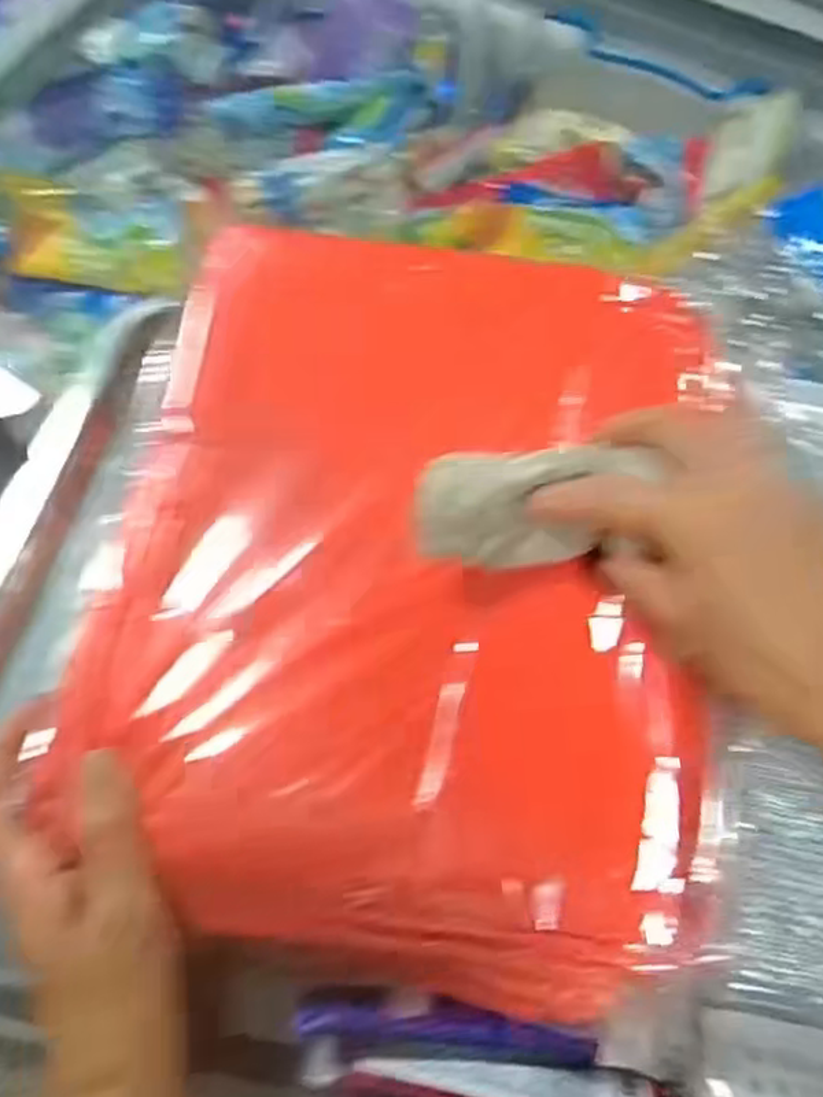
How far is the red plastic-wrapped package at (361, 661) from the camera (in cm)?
37.2
